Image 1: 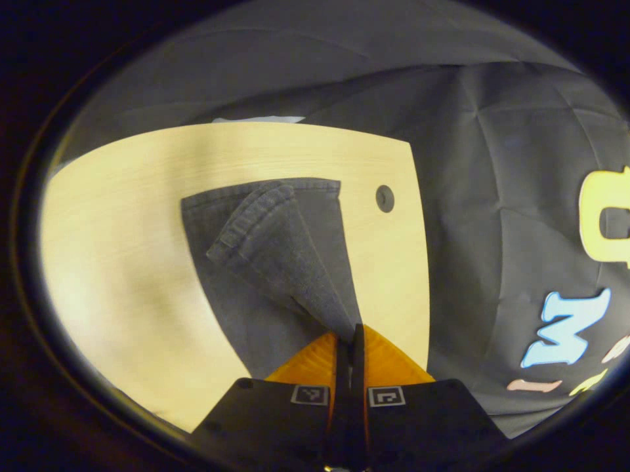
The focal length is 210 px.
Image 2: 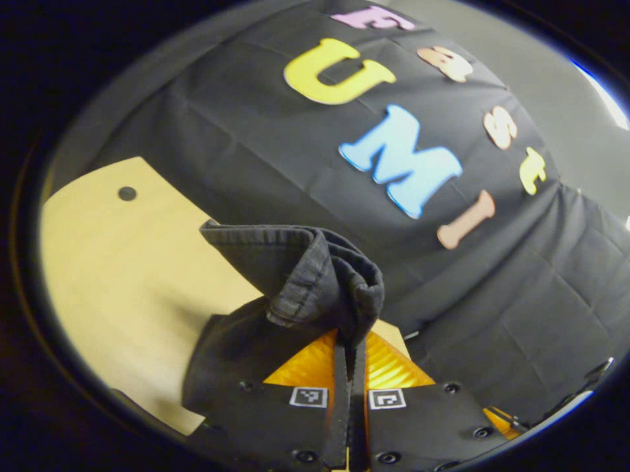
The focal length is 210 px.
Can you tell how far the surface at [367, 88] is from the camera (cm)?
52.1
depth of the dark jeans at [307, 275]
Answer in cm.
9.3
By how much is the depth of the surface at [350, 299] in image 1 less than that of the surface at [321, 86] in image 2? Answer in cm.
18.0
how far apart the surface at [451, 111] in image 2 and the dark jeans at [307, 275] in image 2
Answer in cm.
82.5
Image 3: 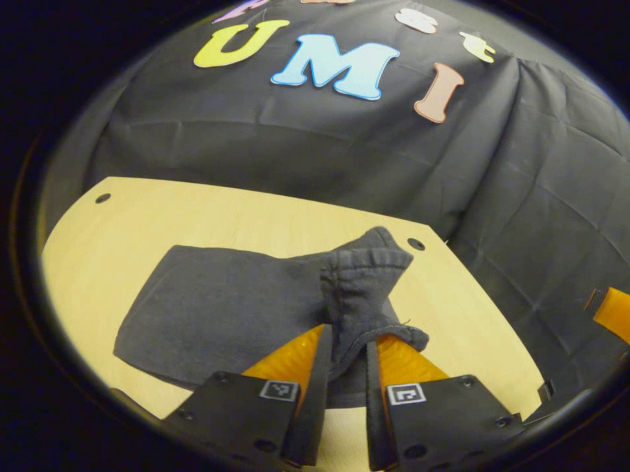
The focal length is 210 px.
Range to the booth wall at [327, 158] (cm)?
58.8
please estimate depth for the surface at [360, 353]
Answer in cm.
10.5
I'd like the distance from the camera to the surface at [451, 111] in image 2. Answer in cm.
50.4
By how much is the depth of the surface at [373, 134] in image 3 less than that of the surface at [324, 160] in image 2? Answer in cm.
8.1
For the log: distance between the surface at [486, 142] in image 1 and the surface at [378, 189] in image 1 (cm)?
47.3
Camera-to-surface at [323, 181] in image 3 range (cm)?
63.4
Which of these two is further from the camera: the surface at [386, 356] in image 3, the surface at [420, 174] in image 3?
surface at [420, 174] in image 3
